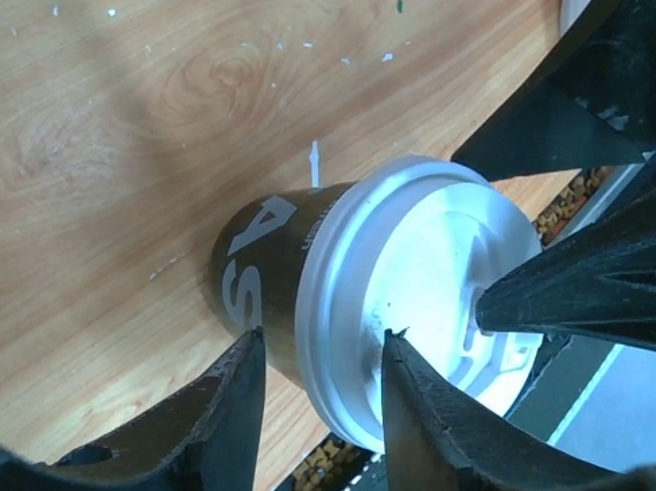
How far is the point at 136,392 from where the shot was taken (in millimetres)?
217

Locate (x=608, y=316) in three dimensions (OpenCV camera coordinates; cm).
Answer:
(7.9, 2.0, 16.3)

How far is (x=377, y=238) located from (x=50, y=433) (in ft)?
0.453

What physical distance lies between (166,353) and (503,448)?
0.559 ft

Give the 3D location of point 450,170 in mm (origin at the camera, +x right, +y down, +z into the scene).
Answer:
(35, -21, 168)

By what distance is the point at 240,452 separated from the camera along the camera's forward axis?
99 millimetres

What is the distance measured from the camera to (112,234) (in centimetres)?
20.6

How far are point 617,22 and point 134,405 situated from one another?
209 millimetres

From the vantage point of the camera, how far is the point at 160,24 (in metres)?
0.210

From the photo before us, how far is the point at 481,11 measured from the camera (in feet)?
1.040

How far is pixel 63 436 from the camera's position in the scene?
20.2cm

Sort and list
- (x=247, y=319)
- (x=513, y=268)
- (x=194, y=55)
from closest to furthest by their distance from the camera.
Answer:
1. (x=513, y=268)
2. (x=247, y=319)
3. (x=194, y=55)

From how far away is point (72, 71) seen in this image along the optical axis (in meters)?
0.193

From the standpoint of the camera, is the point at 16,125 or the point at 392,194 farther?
the point at 16,125

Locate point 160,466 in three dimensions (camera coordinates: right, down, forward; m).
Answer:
(-0.019, 0.025, 0.064)

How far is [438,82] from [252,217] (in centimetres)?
14.1

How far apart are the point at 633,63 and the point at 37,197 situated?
0.197 m

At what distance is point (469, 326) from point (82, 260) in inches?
5.16

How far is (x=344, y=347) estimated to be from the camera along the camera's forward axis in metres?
0.145

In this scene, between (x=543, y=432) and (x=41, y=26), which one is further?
(x=543, y=432)

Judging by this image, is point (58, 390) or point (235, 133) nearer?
point (58, 390)

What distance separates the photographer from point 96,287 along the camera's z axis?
204 millimetres

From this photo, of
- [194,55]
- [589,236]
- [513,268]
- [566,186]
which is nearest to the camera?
[589,236]
